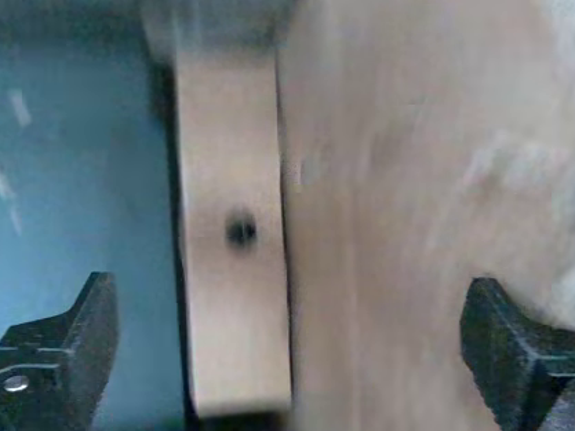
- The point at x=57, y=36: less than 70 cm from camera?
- Yes
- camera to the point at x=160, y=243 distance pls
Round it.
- Roughly 0.34 m
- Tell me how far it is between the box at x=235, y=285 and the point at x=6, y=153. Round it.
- Roughly 0.14 m
